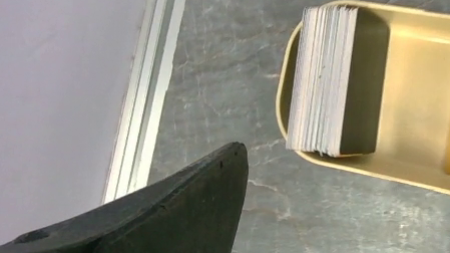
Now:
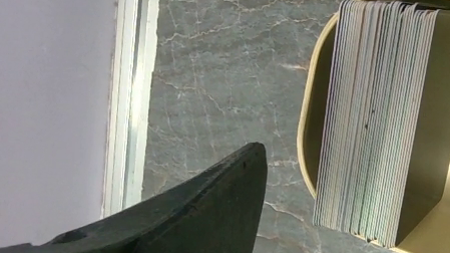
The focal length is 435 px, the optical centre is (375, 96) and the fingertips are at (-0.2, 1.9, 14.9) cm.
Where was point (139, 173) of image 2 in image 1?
[145, 171]
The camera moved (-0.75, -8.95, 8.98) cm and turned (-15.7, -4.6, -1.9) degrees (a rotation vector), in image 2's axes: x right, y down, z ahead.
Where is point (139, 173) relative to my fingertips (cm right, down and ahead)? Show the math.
In image 1: (145, 171)
Lens distortion: small
Corrected for the turn = (145, 171) rotated by (15.7, 4.6, 1.9) degrees = (189, 44)
Disparity in y = 44 - 173 = -129 px
Pixels from centre = 44 - 96 = -52 px
Depth = (focal length × move down - pixels from centre × move ahead) / disparity = (435 × (-8.95) - (-52) × 8.98) / (-129) = (-3893.25 - (-466.96)) / (-129) = -3426.29 / (-129) = 26.6 cm
Right of the camera = (x - centre x) × depth / focal length = (139 - 375) × 26.6 / 435 = -14.4 cm
Down from the camera = (y - centre y) × depth / focal length = (173 - 96) × 26.6 / 435 = 4.7 cm
Offset = (right, down, depth) - fingertips = (-14.4, 4.7, 26.6) - (-0.2, 1.9, 14.9) = (-14.2, 2.8, 11.7) cm
If I closed now, would that point be between the fingertips? no
